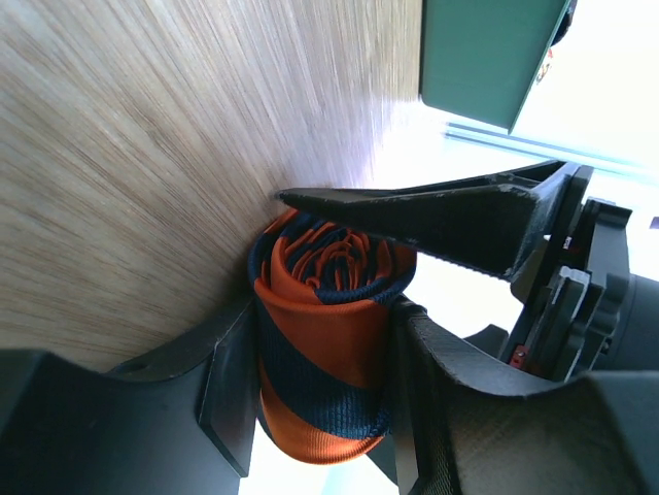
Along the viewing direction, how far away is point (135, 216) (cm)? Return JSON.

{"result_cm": 8.3}

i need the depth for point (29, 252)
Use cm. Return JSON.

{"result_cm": 6.3}

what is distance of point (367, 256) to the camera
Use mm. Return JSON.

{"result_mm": 130}

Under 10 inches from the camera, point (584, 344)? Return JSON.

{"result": true}

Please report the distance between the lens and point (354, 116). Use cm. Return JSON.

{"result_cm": 20.1}

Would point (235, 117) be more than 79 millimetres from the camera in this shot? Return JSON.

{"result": true}

